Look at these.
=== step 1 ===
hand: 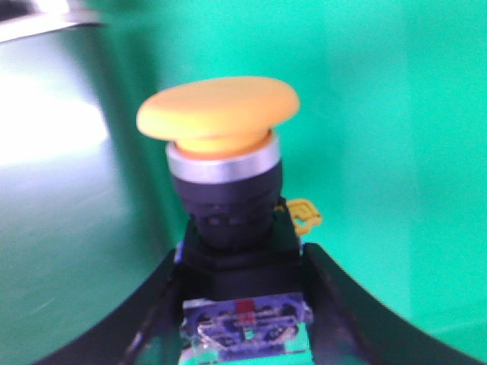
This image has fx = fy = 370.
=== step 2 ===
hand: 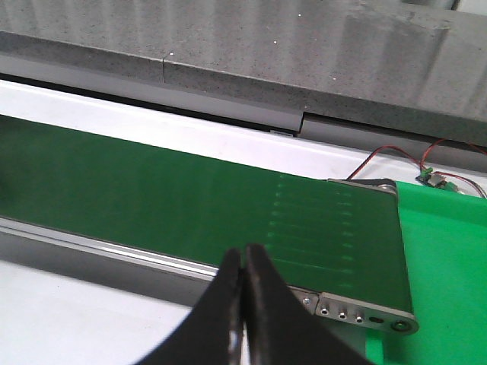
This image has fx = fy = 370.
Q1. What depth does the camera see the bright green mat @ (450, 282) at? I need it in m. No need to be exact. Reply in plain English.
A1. Seen from the camera, the bright green mat @ (450, 282) lies at a depth of 0.41 metres.

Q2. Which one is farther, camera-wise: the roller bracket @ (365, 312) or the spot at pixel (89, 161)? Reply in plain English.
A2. Checking the roller bracket @ (365, 312) against the spot at pixel (89, 161), the farther from the camera turns out to be the spot at pixel (89, 161).

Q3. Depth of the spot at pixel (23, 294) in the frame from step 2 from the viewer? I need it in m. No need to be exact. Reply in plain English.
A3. As far as I can tell, the spot at pixel (23, 294) in the frame from step 2 is 0.37 metres from the camera.

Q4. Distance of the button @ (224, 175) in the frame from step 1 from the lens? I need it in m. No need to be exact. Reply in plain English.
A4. The camera depth at the button @ (224, 175) in the frame from step 1 is 0.09 metres.

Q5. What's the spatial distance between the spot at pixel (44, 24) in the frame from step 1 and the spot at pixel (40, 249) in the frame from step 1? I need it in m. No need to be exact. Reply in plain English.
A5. distance from the spot at pixel (44, 24) in the frame from step 1 to the spot at pixel (40, 249) in the frame from step 1 is roughly 0.09 metres

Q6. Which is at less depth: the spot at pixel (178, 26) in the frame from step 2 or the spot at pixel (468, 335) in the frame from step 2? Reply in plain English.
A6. Checking the spot at pixel (178, 26) in the frame from step 2 against the spot at pixel (468, 335) in the frame from step 2, the one with less depth is the spot at pixel (468, 335) in the frame from step 2.

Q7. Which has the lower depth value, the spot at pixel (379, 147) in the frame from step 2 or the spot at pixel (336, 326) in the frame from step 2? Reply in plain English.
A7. In the depth comparison of the spot at pixel (379, 147) in the frame from step 2 and the spot at pixel (336, 326) in the frame from step 2, the closer one is the spot at pixel (336, 326) in the frame from step 2.

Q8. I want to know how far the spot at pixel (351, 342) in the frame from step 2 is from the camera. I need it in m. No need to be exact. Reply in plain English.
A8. The spot at pixel (351, 342) in the frame from step 2 lies at roughly 0.33 metres from the camera.

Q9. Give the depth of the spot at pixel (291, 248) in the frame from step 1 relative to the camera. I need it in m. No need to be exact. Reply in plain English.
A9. The spot at pixel (291, 248) in the frame from step 1 is at a depth of 0.10 metres.

